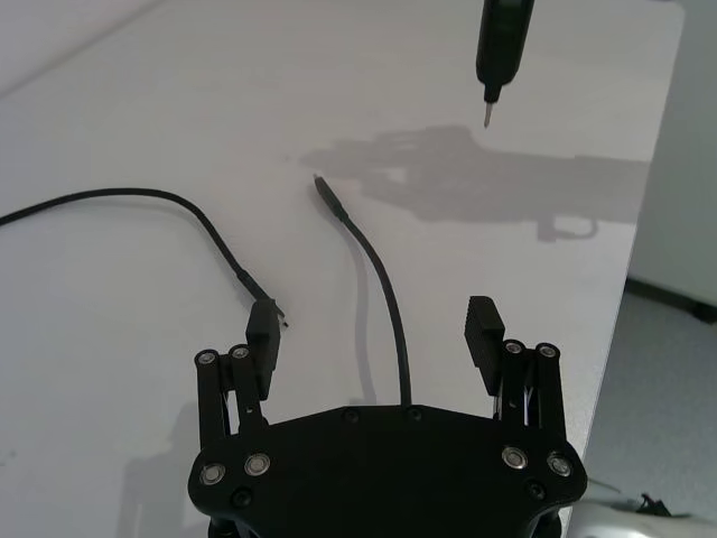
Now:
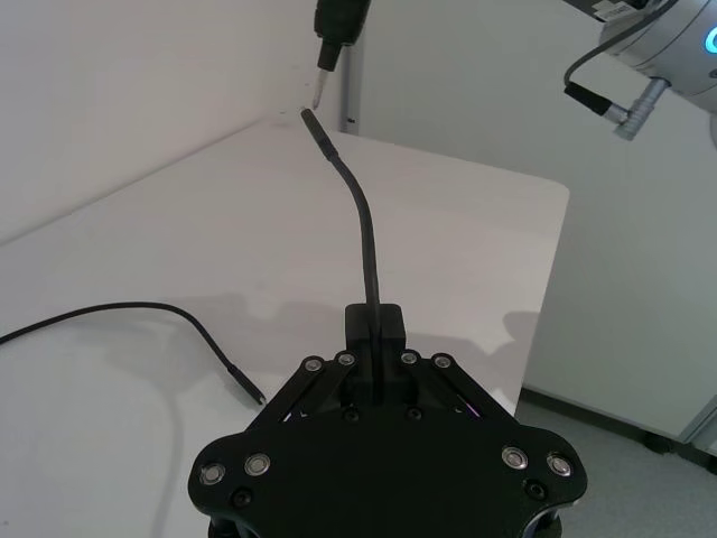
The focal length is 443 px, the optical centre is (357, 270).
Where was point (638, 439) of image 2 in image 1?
[687, 312]
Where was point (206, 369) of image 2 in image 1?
[213, 275]
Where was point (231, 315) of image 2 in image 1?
[239, 203]
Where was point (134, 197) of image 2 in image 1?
[111, 54]
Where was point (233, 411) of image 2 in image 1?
hidden
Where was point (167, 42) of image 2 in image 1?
out of view
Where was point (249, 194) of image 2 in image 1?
[253, 42]
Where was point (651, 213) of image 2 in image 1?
out of view
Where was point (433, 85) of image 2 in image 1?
out of view
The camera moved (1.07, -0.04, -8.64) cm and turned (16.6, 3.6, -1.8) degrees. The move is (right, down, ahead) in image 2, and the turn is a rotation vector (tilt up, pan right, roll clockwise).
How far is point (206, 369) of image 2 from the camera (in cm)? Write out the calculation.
In image 1: (213, 275)
Lens distortion: small
With the camera's turn undone = (213, 275) rotated by (-16.6, -3.6, 1.8) degrees = (172, 404)
Parallax in y = 404 - 369 = 35 px
Pixels from centre = 404 - 270 = 134 px
Depth = (focal length * move down - pixels from centre * move ahead) / parallax = (443 * (-0.04) - 134 * (-8.64)) / 35 = (-17.72 - (-1157.76)) / 35 = 1140.04 / 35 = 32.6 cm
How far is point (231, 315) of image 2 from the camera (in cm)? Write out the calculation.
In image 1: (239, 203)
Lens distortion: small
With the camera's turn undone = (239, 203) rotated by (-16.6, -3.6, 1.8) degrees = (209, 328)
Parallax in x = 209 - 231 = -22 px
Pixels from centre = 209 - 357 = -148 px
Depth = (focal length * move right - pixels from centre * move ahead) / parallax = (443 * 1.07 - (-148) * (-8.64)) / (-22) = (474.01 - 1278.72) / (-22) = -804.71 / (-22) = 36.6 cm
